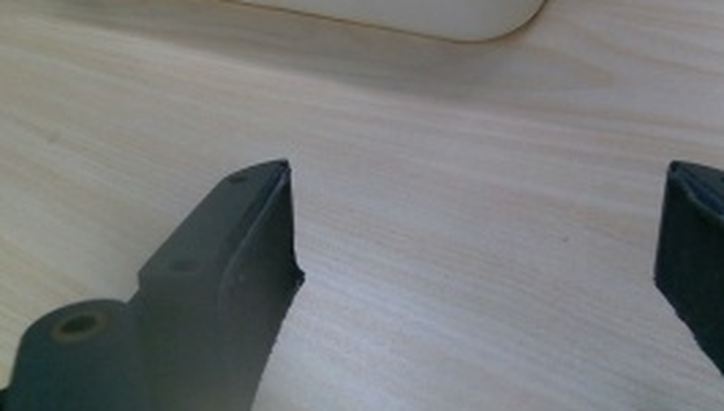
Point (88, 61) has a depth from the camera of 29.1 cm.
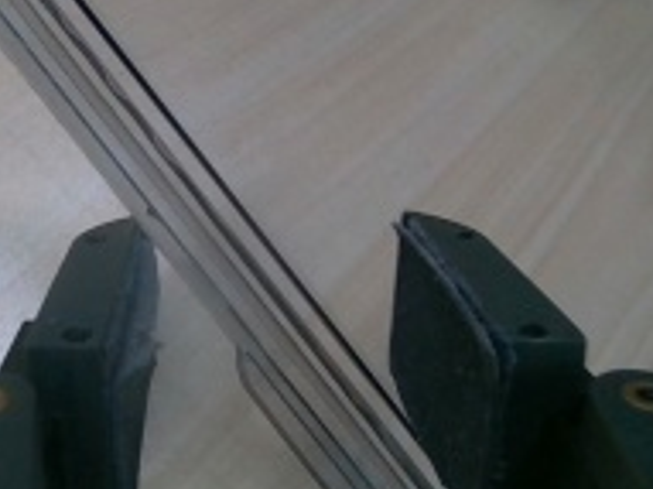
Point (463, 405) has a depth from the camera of 8.0 cm.
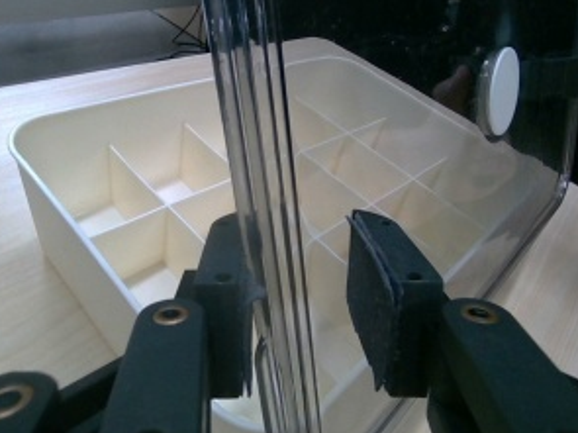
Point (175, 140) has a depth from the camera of 29.4 cm.
